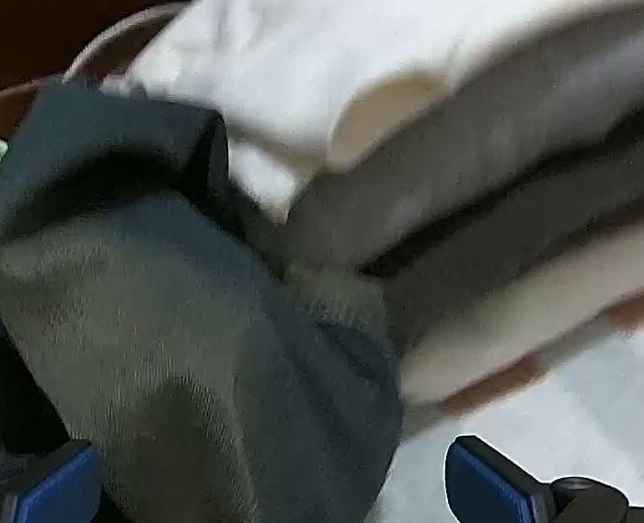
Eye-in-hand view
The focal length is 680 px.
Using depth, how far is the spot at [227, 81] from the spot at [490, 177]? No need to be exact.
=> Close to 13 cm.
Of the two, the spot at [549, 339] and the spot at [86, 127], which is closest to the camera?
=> The spot at [86, 127].
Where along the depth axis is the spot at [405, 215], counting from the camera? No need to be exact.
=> 30 cm.
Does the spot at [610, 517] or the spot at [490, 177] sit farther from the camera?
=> That's the spot at [490, 177].
